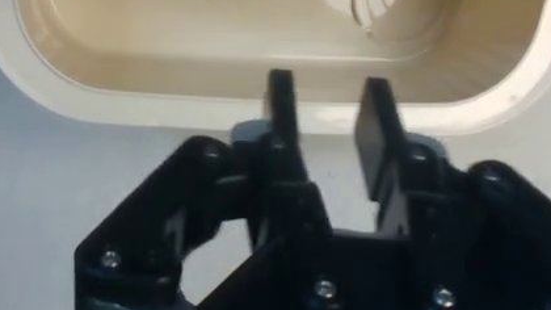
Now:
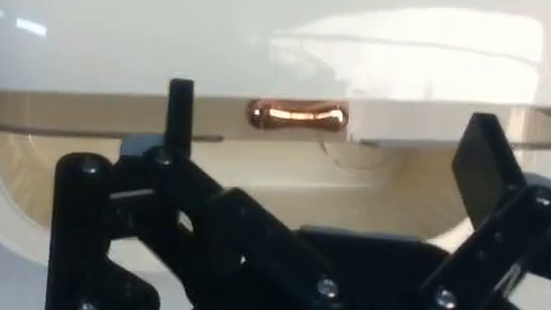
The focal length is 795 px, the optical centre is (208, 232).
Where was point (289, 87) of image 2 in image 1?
out of view
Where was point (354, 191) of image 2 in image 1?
[387, 65]
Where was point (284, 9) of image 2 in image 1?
out of view
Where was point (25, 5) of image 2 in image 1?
out of view
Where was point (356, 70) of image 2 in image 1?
out of view
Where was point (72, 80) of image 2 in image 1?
out of view
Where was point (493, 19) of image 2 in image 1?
out of view
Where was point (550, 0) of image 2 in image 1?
out of view
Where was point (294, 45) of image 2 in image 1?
out of view
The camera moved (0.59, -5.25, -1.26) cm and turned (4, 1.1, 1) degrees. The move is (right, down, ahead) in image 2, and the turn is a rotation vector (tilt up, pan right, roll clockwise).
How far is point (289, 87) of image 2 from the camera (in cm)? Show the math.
Match in image 1: out of view, so can't triangulate
Depth ~ 33.6 cm
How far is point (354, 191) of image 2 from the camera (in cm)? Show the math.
Match in image 1: (387, 65)
Lens distortion: small
Without the rotation = (387, 65) rotated by (-4, -1.1, -1) degrees = (367, 120)
Shift in y = 120 - 191 = -71 px
Pixels from centre = 120 - 232 = -112 px
Depth = (focal length * move down - pixels from centre * move ahead) / shift = (795 * (-5.25) - (-112) * (-1.26)) / (-71) = (-4173.75 - 141.12) / (-71) = -4314.87 / (-71) = 60.8 cm
